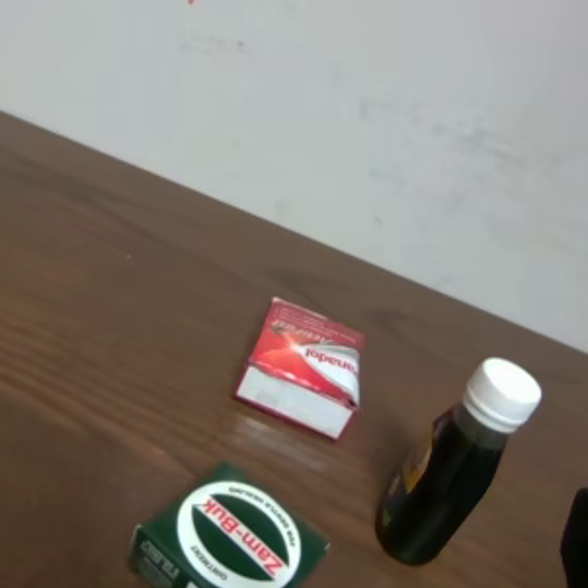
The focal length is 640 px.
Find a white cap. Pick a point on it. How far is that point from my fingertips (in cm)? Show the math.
Where the fingertips would meet: at (244, 525), depth ≈ 9.5 cm
White cap: at (503, 389), depth ≈ 27.6 cm
Ahead = object depth - fingertip depth = 27.6 - 9.5 = 18.1 cm
Right of the fingertips ≈ 11.1 cm
Down from the fingertips ≈ 0.5 cm
Total distance = √(ahead² + right² + down²) = √(18.1² + 11.1² + 0.5²) = 21.2 cm
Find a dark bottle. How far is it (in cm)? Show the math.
Pixel: (436, 487)
Opposite edges: (430, 443), (488, 486)
Size in pixels = √((488 - 430)² + (486 - 443)²) = 72 px
Real size ≈ 3.3 cm
Depth = focal length · real size / size in pixels = 640 · 3.3 / 72 = 29.3 cm
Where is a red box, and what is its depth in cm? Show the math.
Pixel: (297, 383)
Opposite edges: (255, 348), (358, 389)
Size in pixels = √((358 - 255)² + (389 - 348)²) = 111 px
Real size ≈ 6.5 cm
Depth = focal length · real size / size in pixels = 640 · 6.5 / 111 = 37.5 cm
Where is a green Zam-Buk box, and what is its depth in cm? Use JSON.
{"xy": [225, 551], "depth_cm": 25.7}
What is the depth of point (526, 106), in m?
0.512
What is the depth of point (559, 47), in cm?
48.8
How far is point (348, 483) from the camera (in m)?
0.357
